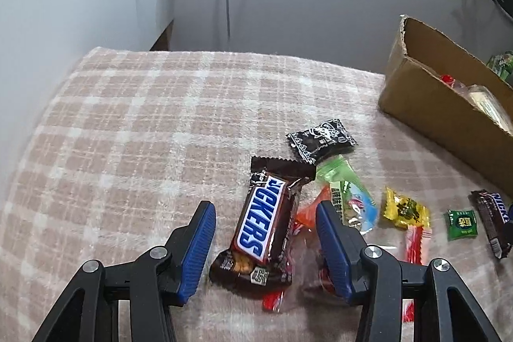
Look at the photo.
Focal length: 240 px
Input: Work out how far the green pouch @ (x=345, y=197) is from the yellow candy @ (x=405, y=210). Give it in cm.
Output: 4.9 centimetres
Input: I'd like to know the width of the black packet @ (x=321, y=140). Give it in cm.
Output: 2.4 centimetres
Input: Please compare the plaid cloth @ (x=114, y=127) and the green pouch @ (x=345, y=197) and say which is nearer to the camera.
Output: the green pouch
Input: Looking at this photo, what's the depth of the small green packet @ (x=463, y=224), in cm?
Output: 13.6 centimetres
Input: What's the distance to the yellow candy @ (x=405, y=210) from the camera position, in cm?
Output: 13.7 centimetres
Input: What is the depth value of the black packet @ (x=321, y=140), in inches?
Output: 6.5 inches
